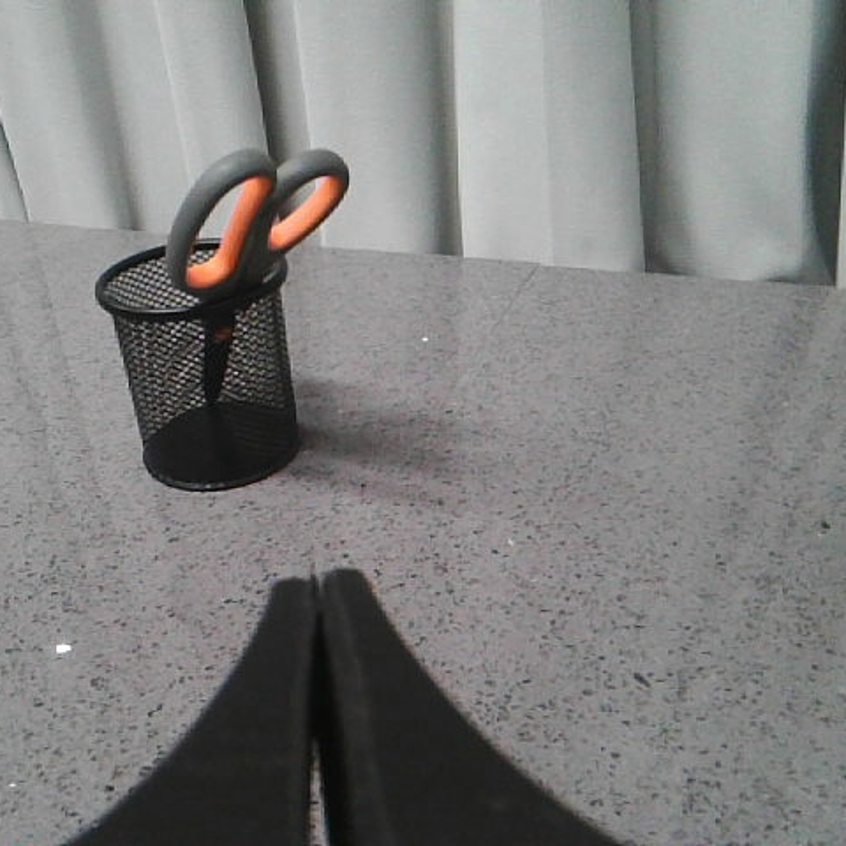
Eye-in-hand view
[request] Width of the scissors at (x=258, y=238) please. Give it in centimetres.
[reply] 7.6
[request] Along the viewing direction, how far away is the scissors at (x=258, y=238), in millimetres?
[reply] 344
